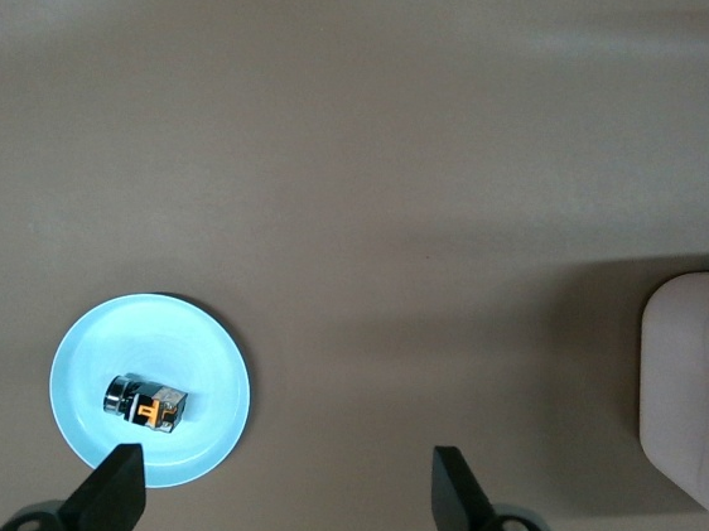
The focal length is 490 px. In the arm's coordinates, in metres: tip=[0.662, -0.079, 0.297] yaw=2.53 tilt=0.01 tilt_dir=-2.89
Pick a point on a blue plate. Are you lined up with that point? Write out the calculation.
Blue plate: at (157, 338)
Going straight down, the gripper lands at: (305, 330)
Gap right in the picture ~ -0.139 m
Gap up in the picture ~ -0.004 m
Picture right, in the arm's axes = (cos(yaw), sin(yaw)) = (cos(2.53), sin(2.53)) = (-0.819, 0.574)
Picture up, in the arm's axes = (-sin(yaw), cos(yaw)) = (-0.574, -0.819)
Move = gap right * picture right + gap up * picture up = -0.139 * (-0.819, 0.574) + (-0.004) * (-0.574, -0.819) = (0.116, -0.077) m
Goal = tip + move = (0.662, -0.079) + (0.116, -0.077) = (0.778, -0.156) m
Length of the move = sqrt(0.116**2 + (-0.077)**2) = 0.139 m
Lined up (within 0.02 m)? 0.139 >= 0.02, so no
